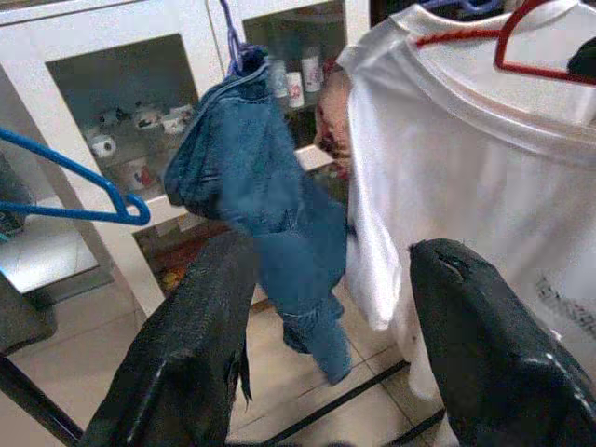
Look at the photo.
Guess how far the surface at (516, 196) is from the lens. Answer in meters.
Around 0.345m.

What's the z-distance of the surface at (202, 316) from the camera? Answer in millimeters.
Around 67mm.

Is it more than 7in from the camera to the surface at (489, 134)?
Yes.

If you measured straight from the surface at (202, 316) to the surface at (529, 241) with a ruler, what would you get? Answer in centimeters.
Around 37.0cm.

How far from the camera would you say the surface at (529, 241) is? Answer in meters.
Around 0.355m.

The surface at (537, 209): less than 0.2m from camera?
No.

